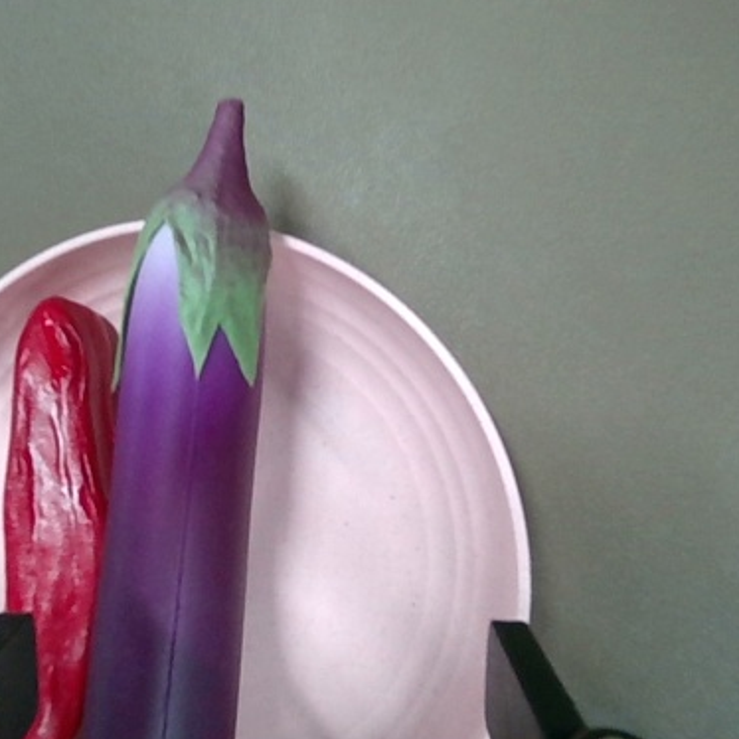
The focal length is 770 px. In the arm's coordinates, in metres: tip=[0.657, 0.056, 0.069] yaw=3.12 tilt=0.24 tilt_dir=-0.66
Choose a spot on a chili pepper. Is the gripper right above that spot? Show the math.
Chili pepper: at (64, 356)
Spot straight below the gripper: (320, 590)
Error right in the picture ≈ -0.069 m
Error up in the picture ≈ 0.072 m
Picture right, in the arm's axes = (cos(yaw), sin(yaw)) = (cos(3.12), sin(3.12)) = (-1.000, 0.022)
Picture up, in the arm's axes = (-sin(yaw), cos(yaw)) = (-0.022, -1.000)
Move = error right × picture right + error up × picture up = -0.069 × (-1.000, 0.022) + 0.072 × (-0.022, -1.000) = (0.067, -0.074) m
New position = tip + move = (0.657, 0.056) + (0.067, -0.074) = (0.724, -0.018) m
Distance to move = √(0.067² + (-0.074)²) = 0.100 m
Lined up (within 0.02 m)? 0.100 ≥ 0.02, so no
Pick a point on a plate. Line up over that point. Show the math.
Plate: at (390, 542)
Spot straight below the gripper: (320, 590)
Error right in the picture ≈ 0.022 m
Error up in the picture ≈ 0.015 m
Picture right, in the arm's axes = (cos(yaw), sin(yaw)) = (cos(3.12), sin(3.12)) = (-1.000, 0.022)
Picture up, in the arm's axes = (-sin(yaw), cos(yaw)) = (-0.022, -1.000)
Move = error right × picture right + error up × picture up = 0.022 × (-1.000, 0.022) + 0.015 × (-0.022, -1.000) = (-0.022, -0.015) m
New position = tip + move = (0.657, 0.056) + (-0.022, -0.015) = (0.635, 0.041) m
Distance to move = √((-0.022)² + (-0.015)²) = 0.027 m
Lined up before the move (within 0.02 m)? 0.027 ≥ 0.02, so no
